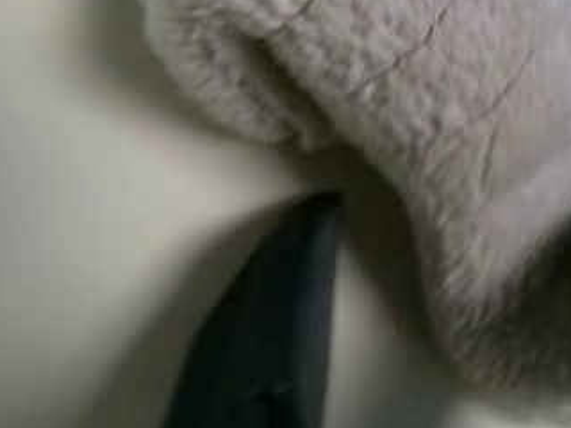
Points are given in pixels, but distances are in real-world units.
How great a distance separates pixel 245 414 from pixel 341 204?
0.052 m

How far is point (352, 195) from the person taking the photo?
0.126 m

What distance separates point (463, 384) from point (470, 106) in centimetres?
5.3

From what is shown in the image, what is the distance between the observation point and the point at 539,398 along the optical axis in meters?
0.116

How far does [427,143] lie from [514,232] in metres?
0.021

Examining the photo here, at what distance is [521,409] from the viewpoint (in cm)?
11.9

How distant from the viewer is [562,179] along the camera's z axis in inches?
4.13

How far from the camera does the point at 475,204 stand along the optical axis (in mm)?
99

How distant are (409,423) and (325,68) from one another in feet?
0.206

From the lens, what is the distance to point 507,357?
112mm

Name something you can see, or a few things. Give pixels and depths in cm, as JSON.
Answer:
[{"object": "towel", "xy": [500, 9], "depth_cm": 9.5}]

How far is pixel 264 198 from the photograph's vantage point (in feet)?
0.393

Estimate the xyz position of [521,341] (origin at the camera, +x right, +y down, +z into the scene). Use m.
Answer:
(0.038, 0.020, 0.110)

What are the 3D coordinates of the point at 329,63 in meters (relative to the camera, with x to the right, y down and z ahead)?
(0.006, -0.020, 0.092)

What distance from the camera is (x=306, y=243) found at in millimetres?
98
